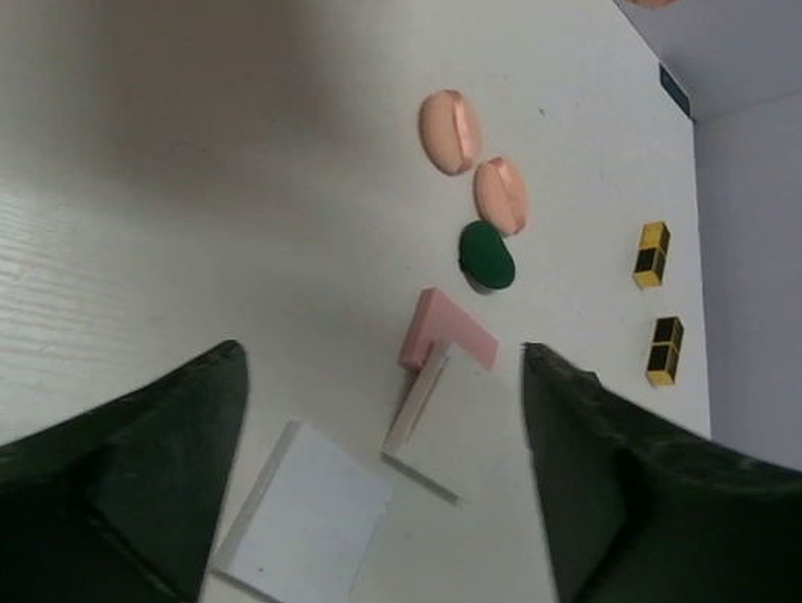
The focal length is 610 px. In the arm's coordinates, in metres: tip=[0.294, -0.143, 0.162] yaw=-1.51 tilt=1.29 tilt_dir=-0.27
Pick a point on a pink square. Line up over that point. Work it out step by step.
Pink square: at (440, 319)
Where the gripper would land: (123, 390)
Gap right in the picture ≈ 0.185 m
Gap up in the picture ≈ 0.057 m
Picture right, in the arm's axes = (cos(yaw), sin(yaw)) = (cos(-1.51), sin(-1.51)) = (0.061, -0.998)
Picture up, in the arm's axes = (-sin(yaw), cos(yaw)) = (0.998, 0.061)
Move = gap right · picture right + gap up · picture up = 0.185 · (0.061, -0.998) + 0.057 · (0.998, 0.061) = (0.068, -0.181) m
Target = tip + move = (0.294, -0.143) + (0.068, -0.181) = (0.362, -0.324) m
Length of the move = √(0.068² + (-0.181)²) = 0.193 m
Lined up to begin with (within 0.02 m)? 0.193 ≥ 0.02, so no
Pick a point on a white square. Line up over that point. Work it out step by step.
White square: at (297, 542)
Where the gripper would land: (123, 390)
Gap right in the picture ≈ 0.085 m
Gap up in the picture ≈ -0.065 m
Picture right, in the arm's axes = (cos(yaw), sin(yaw)) = (cos(-1.51), sin(-1.51)) = (0.061, -0.998)
Picture up, in the arm's axes = (-sin(yaw), cos(yaw)) = (0.998, 0.061)
Move = gap right · picture right + gap up · picture up = 0.085 · (0.061, -0.998) + (-0.065) · (0.998, 0.061) = (-0.060, -0.089) m
Target = tip + move = (0.294, -0.143) + (-0.060, -0.089) = (0.234, -0.232) m
Length of the move = √((-0.060)² + (-0.089)²) = 0.107 m
Lined up to begin with (within 0.02 m)? 0.107 ≥ 0.02, so no
